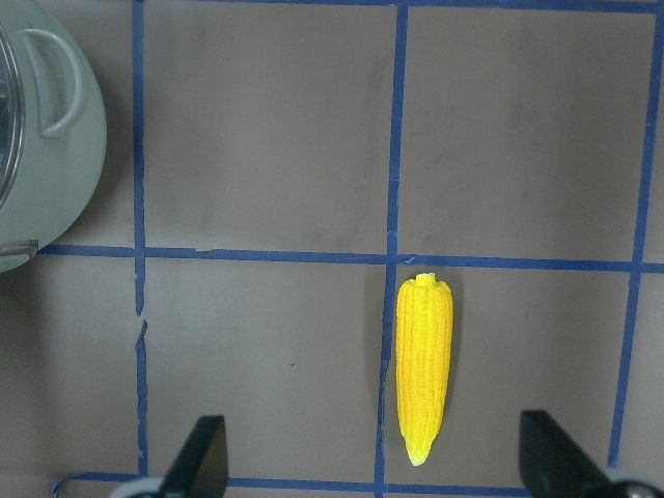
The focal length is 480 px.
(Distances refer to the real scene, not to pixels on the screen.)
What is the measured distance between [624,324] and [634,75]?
9.20 inches

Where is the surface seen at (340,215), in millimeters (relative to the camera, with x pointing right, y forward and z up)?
(7, 457, 34)

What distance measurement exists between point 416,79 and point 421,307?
0.681ft

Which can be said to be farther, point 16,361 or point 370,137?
point 16,361

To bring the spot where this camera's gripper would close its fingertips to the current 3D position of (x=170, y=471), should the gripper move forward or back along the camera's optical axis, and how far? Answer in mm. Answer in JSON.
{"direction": "back", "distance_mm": 46}

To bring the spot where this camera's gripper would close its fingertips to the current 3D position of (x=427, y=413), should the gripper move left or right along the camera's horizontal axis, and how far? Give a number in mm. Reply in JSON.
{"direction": "right", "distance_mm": 74}

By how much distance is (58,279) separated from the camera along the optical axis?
46.9cm

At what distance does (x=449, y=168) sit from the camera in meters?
0.450

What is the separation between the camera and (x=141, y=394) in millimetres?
483

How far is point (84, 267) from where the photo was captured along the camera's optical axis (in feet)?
1.533

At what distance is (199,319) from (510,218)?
315 millimetres

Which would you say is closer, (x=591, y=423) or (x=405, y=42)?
(x=405, y=42)

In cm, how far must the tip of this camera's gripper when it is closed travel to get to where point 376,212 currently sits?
31.2

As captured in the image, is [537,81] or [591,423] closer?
[537,81]

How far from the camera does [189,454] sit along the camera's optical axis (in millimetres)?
121

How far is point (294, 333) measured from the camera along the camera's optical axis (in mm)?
472

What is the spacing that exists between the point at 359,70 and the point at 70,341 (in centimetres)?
38.5

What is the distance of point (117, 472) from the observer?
19.43 inches

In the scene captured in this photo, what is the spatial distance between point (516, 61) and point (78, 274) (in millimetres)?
459

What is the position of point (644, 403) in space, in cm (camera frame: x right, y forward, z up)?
(31.0, 47.7, -15.2)

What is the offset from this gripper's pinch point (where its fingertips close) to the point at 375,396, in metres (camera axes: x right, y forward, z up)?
(0.029, 0.319, -0.088)

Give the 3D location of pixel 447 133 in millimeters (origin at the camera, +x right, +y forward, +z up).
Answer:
(106, 446, 109)

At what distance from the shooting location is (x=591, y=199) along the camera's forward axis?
0.452m

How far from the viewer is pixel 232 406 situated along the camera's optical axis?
48.3 cm

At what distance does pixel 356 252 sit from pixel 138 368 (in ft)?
0.807
